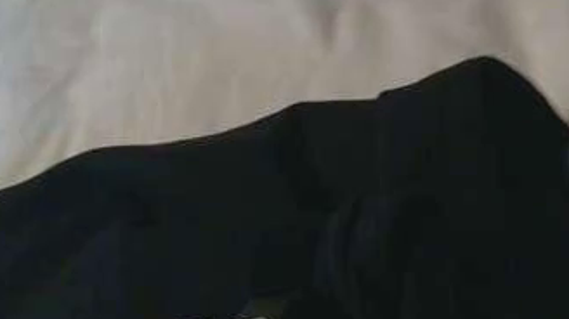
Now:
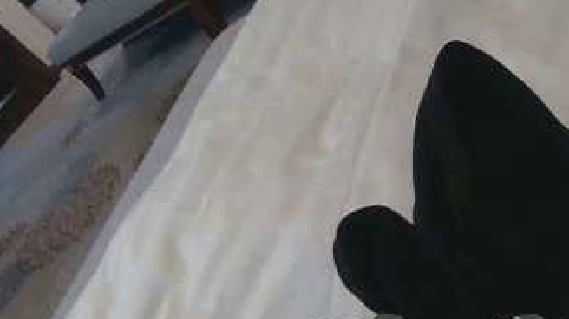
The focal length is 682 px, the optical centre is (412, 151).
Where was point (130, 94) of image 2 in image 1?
out of view
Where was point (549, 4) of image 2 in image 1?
out of view
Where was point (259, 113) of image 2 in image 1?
out of view
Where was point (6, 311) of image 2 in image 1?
out of view
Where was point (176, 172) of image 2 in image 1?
out of view
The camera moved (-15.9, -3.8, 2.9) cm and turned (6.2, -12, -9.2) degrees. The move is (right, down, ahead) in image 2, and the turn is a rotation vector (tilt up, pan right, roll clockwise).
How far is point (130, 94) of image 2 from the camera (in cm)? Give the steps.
Same point in image 1: out of view, so can't triangulate
Depth by eye ≈ 355.1 cm
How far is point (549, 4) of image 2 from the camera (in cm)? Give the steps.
Same point in image 1: out of view, so can't triangulate
Depth by eye ≈ 54.8 cm
